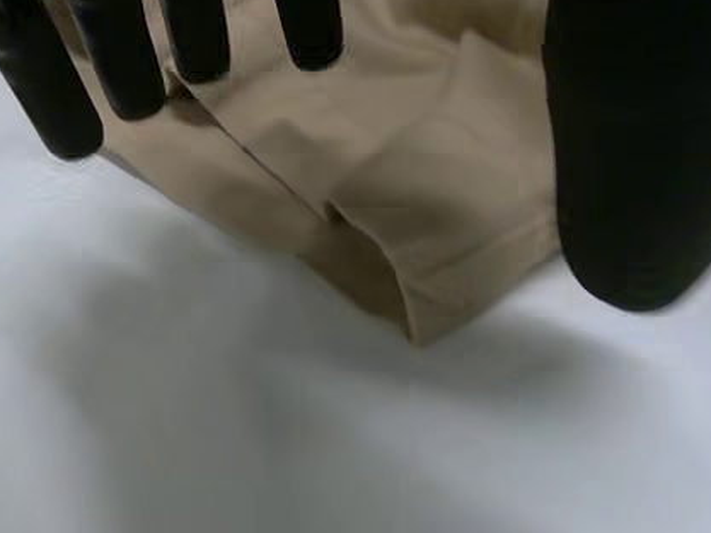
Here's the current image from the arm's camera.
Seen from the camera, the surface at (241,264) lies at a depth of 32 cm.
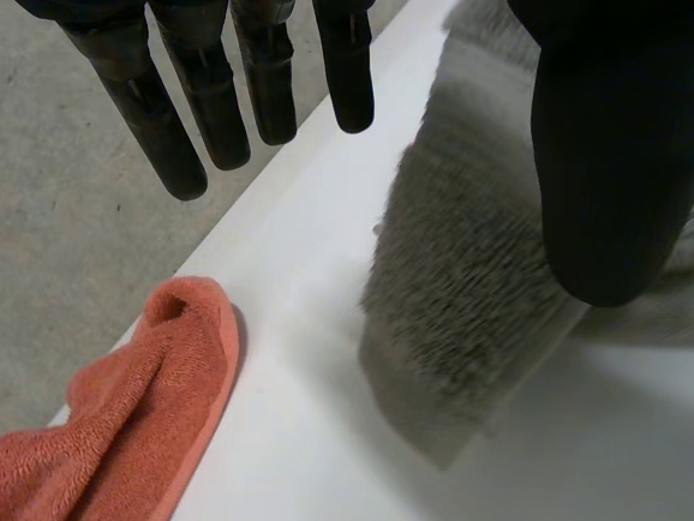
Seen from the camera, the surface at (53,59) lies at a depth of 51 cm.
